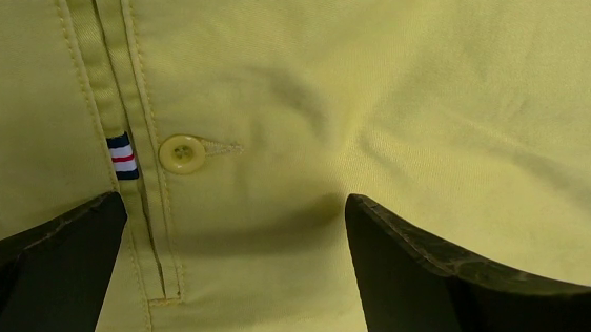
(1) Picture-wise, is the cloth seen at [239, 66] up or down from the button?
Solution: up
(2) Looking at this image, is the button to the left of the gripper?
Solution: yep
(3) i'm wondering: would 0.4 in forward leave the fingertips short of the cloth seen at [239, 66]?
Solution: yep
